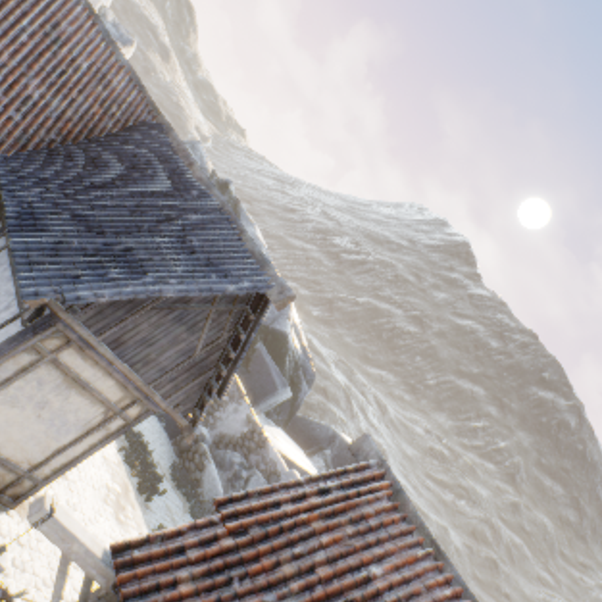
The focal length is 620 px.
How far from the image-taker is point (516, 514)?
261 ft

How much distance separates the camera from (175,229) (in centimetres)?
1154

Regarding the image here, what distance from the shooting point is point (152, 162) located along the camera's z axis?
13.6 meters

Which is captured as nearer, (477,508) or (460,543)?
(460,543)

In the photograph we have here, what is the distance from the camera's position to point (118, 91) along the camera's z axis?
14.6m

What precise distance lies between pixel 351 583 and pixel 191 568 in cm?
185

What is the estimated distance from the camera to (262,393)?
91.1 ft

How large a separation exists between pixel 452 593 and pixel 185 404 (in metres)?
6.39

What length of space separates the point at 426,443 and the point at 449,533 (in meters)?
20.3

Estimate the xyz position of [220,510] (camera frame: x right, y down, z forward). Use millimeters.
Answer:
(-906, 2443, 7867)

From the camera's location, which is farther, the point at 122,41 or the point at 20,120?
the point at 122,41

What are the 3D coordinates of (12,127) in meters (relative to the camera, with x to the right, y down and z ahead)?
(-5.47, -3.41, 12.21)

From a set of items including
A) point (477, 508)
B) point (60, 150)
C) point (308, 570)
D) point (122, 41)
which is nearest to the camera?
point (308, 570)

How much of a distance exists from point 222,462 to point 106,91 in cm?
1370

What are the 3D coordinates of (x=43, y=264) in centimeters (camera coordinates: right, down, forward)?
(-382, -63, 976)

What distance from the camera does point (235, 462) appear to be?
22.7 meters

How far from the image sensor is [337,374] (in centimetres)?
6061

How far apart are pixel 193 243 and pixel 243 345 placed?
207 centimetres

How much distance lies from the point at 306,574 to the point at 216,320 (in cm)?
502

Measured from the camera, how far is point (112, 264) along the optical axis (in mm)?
10175

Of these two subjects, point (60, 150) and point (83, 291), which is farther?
point (60, 150)

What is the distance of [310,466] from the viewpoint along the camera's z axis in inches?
1111

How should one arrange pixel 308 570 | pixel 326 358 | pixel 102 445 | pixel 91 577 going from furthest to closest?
1. pixel 326 358
2. pixel 102 445
3. pixel 308 570
4. pixel 91 577
